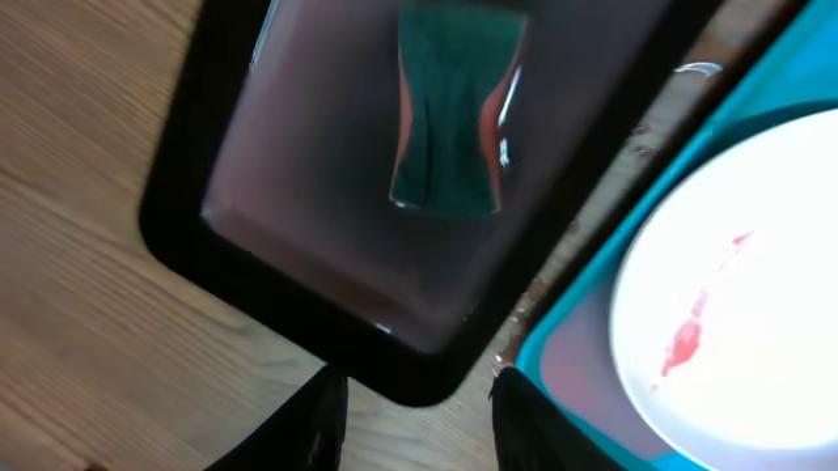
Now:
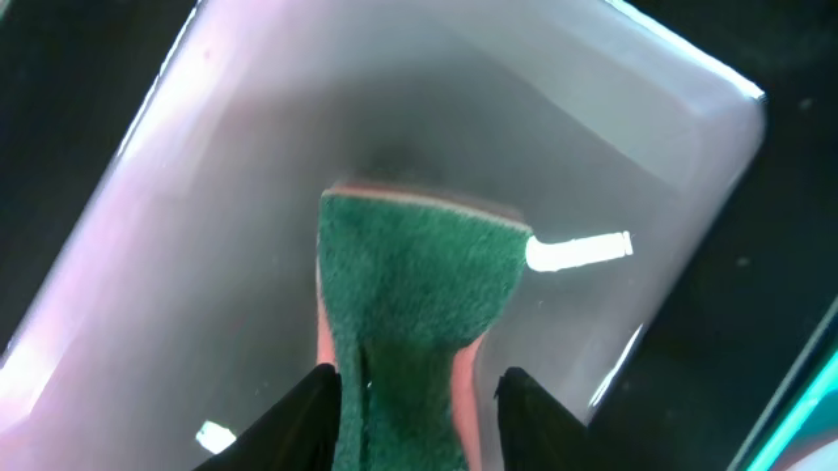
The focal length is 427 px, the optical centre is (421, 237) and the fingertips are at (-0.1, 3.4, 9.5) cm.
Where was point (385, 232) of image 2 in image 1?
[436, 24]
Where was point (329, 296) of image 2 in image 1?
[406, 65]
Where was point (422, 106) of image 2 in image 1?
out of view
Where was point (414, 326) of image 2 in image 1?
[455, 76]
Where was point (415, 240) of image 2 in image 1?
[453, 26]
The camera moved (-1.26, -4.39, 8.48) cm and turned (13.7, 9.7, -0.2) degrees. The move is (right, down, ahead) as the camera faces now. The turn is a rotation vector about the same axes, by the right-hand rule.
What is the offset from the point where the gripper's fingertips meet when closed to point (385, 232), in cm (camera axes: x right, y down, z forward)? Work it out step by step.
Match in image 1: (436, 24)
Lens distortion: small
Corrected for the turn = (436, 24) rotated by (-13.7, -9.7, 0.2) degrees = (365, 139)
Disparity in y = 139 − 232 = -93 px
Pixels from centre = 139 − 237 = -98 px
Depth = (focal length × move down − pixels from centre × move ahead) ÷ disparity = (427 × (-4.39) − (-98) × 8.48) ÷ (-93) = (-1874.53 − (-831.04)) ÷ (-93) = -1043.49 ÷ (-93) = 11.2 cm
Right of the camera = (x − centre x) × depth ÷ focal length = (385 − 421) × 11.2 ÷ 427 = -0.9 cm
Down from the camera = (y − centre y) × depth ÷ focal length = (232 − 237) × 11.2 ÷ 427 = -0.1 cm
Offset = (right, down, depth) − fingertips = (-0.9, -0.1, 11.2) − (-0.1, 3.4, 9.5) = (-0.8, -3.5, 1.7) cm
Between the fingers? no
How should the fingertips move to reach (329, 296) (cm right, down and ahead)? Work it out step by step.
Match in image 1: (406, 65)
Lens distortion: small
Corrected for the turn = (406, 65) rotated by (-13.7, -9.7, 0.2) degrees = (336, 173)
Disparity in y = 173 − 296 = -123 px
Pixels from centre = 173 − 237 = -64 px
Depth = (focal length × move down − pixels from centre × move ahead) ÷ disparity = (427 × (-4.39) − (-64) × 8.48) ÷ (-123) = (-1874.53 − (-542.72)) ÷ (-123) = -1331.81 ÷ (-123) = 10.8 cm
Right of the camera = (x − centre x) × depth ÷ focal length = (329 − 421) × 10.8 ÷ 427 = -2.3 cm
Down from the camera = (y − centre y) × depth ÷ focal length = (296 − 237) × 10.8 ÷ 427 = 1.5 cm
Offset = (right, down, depth) − fingertips = (-2.3, 1.5, 10.8) − (-0.1, 3.4, 9.5) = (-2.2, -1.9, 1.3) cm
Between the fingers? no
